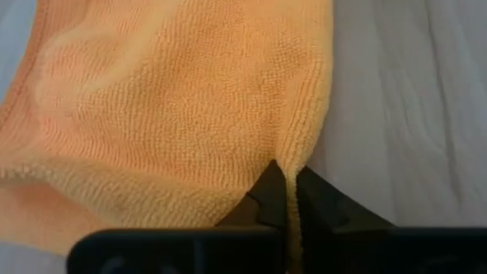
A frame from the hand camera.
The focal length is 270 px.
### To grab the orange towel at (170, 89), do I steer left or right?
left

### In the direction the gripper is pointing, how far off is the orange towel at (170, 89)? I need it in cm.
approx. 2.8 centimetres

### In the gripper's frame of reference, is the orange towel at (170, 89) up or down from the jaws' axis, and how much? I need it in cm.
up: 2.9 centimetres

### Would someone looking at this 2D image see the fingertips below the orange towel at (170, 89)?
yes

